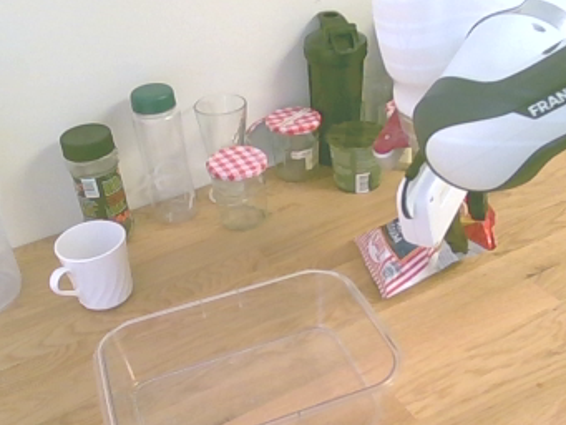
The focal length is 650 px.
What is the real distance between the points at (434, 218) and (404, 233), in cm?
3.5
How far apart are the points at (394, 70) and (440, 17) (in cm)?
6.6
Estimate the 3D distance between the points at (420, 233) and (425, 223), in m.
0.016
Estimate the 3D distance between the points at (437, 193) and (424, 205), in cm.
2.2
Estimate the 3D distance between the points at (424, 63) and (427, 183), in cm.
11.6
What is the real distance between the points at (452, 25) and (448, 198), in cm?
18.3
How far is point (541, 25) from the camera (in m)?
0.469
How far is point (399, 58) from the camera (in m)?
0.543
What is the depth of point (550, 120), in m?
0.413
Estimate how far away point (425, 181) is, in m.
0.609
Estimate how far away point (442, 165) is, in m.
0.480
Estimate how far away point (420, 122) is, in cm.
48.0
